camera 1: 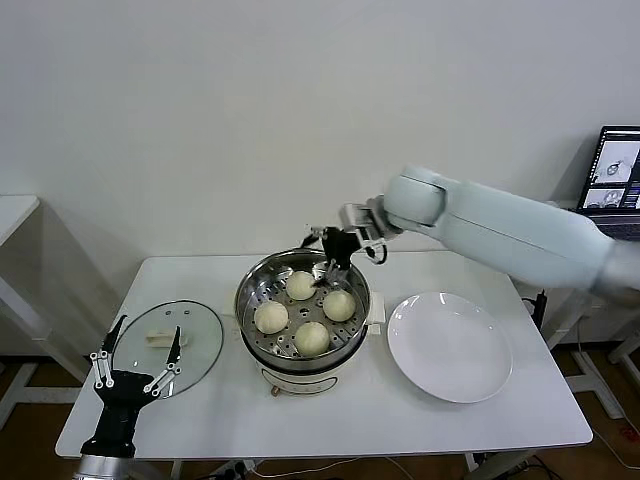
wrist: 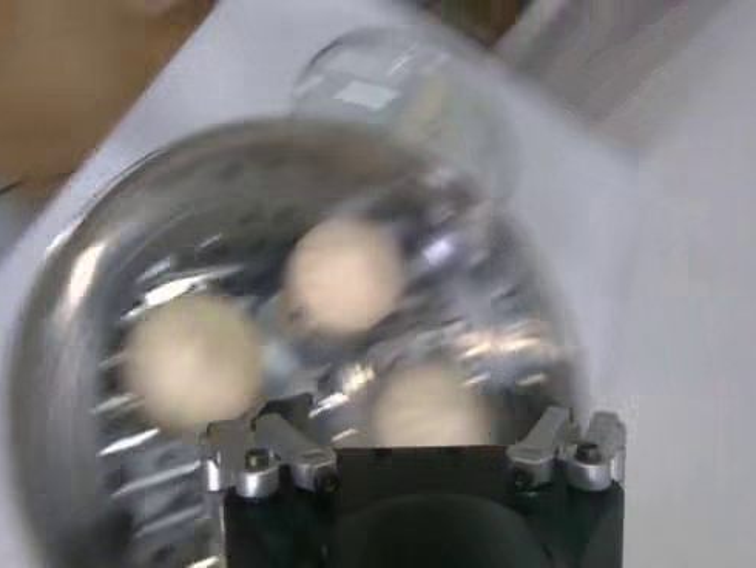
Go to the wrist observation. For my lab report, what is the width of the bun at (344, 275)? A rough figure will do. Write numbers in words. eight centimetres
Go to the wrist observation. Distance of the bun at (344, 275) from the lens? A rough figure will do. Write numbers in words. thirty-four centimetres
